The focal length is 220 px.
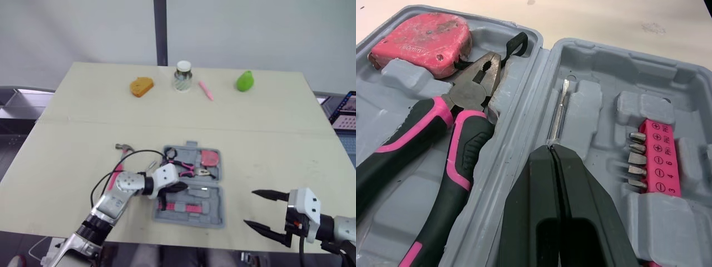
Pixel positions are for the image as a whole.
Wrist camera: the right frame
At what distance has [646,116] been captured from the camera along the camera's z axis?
12.5 cm

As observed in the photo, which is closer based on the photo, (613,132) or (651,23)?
(613,132)

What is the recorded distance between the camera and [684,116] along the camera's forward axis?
14.0 cm

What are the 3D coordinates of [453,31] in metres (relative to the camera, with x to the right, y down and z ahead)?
(-0.056, -0.073, 0.154)

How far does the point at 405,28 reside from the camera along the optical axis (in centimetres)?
15.5

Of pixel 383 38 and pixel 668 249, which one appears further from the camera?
pixel 383 38

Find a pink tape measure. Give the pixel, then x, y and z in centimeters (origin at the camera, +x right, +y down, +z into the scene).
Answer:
(422, 44), at (-7.4, -6.0, 14.5)

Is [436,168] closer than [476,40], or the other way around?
[436,168]

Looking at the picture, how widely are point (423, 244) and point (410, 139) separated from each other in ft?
0.16

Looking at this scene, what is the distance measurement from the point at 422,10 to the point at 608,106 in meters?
0.16

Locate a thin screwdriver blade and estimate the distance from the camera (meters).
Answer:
(558,112), 0.127 meters

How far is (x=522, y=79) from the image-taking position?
136mm

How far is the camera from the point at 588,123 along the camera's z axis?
0.12m

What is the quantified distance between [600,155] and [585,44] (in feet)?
0.27

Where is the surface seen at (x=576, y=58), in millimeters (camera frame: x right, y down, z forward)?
(32, -55, 160)

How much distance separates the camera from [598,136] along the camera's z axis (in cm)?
12.7

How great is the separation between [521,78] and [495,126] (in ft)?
0.13

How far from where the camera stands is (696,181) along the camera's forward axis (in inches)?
4.19

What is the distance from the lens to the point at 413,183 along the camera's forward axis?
0.11 meters
